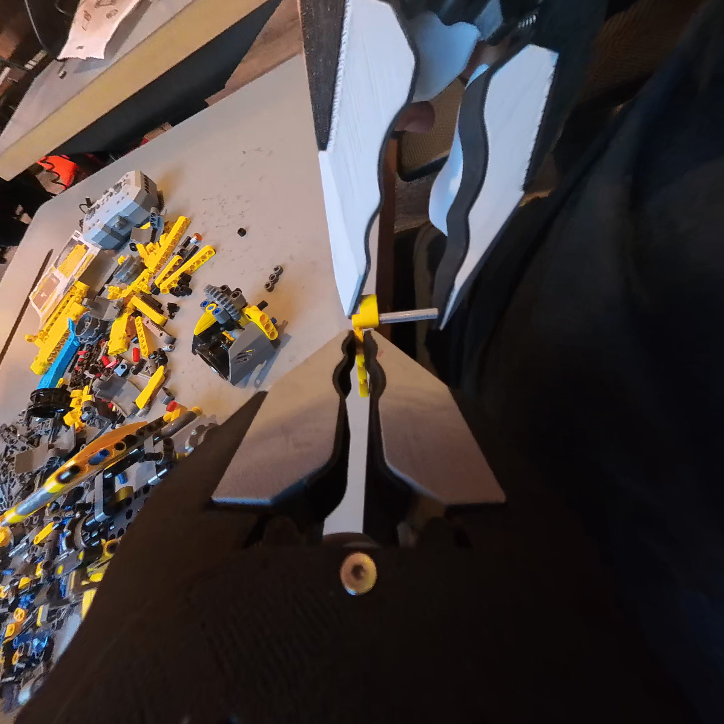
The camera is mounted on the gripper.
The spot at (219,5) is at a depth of 329 mm.
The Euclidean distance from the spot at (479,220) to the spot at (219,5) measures 439 mm.
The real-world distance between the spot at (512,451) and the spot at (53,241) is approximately 744 mm.
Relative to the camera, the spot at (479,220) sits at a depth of 120 mm.
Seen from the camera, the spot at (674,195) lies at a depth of 108 mm.
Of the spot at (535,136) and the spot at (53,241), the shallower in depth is the spot at (535,136).
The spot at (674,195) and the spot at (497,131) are 66 mm apart.
